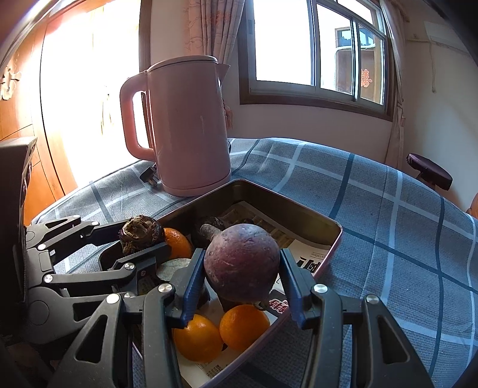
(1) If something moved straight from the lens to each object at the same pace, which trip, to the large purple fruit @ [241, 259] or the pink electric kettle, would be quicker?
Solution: the large purple fruit
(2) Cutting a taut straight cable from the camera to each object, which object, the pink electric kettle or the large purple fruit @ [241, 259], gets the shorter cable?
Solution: the large purple fruit
